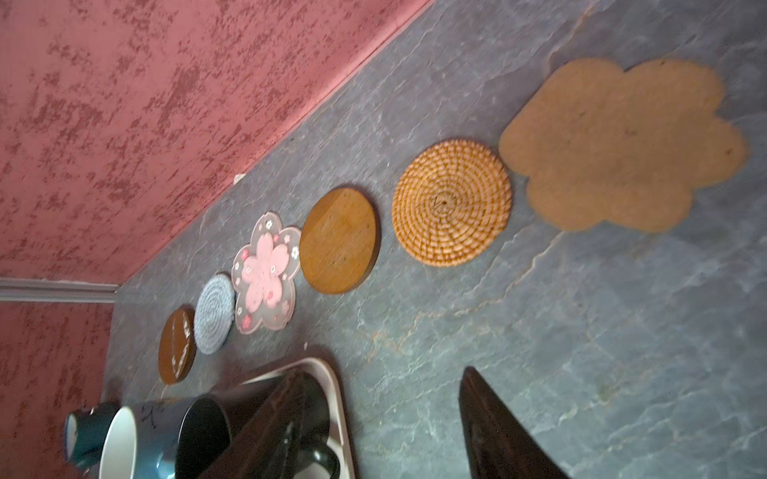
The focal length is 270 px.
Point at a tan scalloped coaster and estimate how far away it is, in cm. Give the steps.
Position in the image: (616, 140)
Opposite edges: (623, 225), (625, 72)
Span in the image = sqrt((625 - 623)^2 + (225 - 72)^2) = 153 px
True span: about 10.2 cm
Depth = focal length * true span / span in the image = 270 * 10.2 / 153 = 18.0 cm
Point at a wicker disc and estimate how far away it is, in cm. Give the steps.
Position in the image: (451, 206)
Opposite edges: (413, 160), (488, 245)
Span in the image = sqrt((488 - 413)^2 + (245 - 160)^2) = 113 px
True span: about 10.4 cm
Depth = focal length * true span / span in the image = 270 * 10.4 / 113 = 24.8 cm
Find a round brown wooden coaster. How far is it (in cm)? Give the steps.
Position in the image: (339, 235)
Opposite edges: (339, 188), (339, 293)
Span in the image = 293 - 188 = 105 px
True span: about 10.8 cm
Depth = focal length * true span / span in the image = 270 * 10.8 / 105 = 27.8 cm
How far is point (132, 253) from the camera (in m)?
0.621
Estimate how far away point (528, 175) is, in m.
0.206
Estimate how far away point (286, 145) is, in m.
0.400
